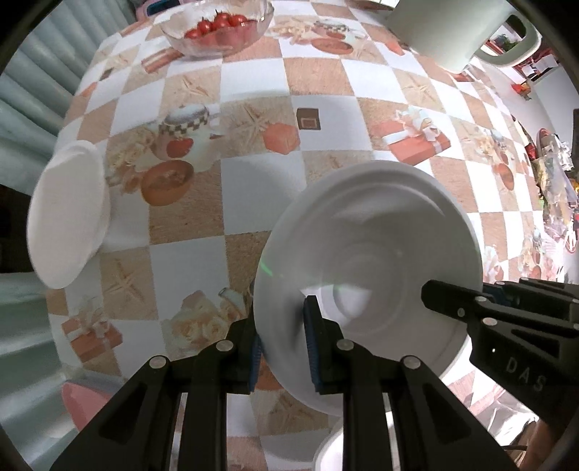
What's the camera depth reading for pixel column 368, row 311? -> Roughly 13.6 centimeters.
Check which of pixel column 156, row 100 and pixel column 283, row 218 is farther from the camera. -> Pixel column 156, row 100.
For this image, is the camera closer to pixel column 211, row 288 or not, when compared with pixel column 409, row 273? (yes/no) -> No.
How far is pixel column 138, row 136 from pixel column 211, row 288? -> Roughly 16.4 centimeters.
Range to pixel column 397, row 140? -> Roughly 17.5 centimeters.
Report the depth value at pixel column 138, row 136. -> Roughly 16.3 centimeters.
